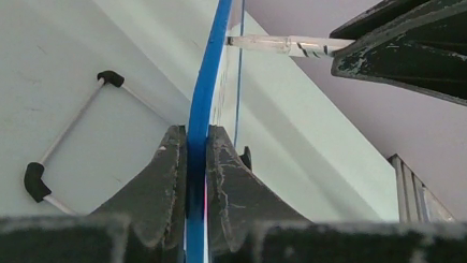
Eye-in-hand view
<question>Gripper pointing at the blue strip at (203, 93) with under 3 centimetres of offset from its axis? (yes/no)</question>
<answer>yes</answer>
